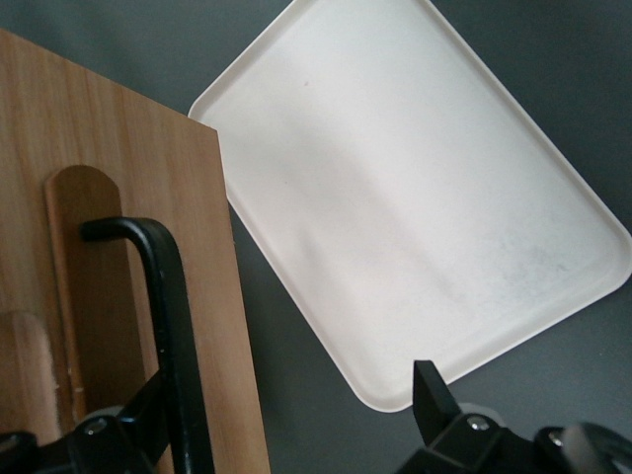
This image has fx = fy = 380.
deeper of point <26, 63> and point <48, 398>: point <26, 63>
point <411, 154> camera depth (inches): 13.9
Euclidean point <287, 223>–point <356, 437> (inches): 8.9
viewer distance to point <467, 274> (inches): 13.4
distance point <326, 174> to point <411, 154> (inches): 3.3
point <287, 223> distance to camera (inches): 15.5
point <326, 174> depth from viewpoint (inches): 15.0
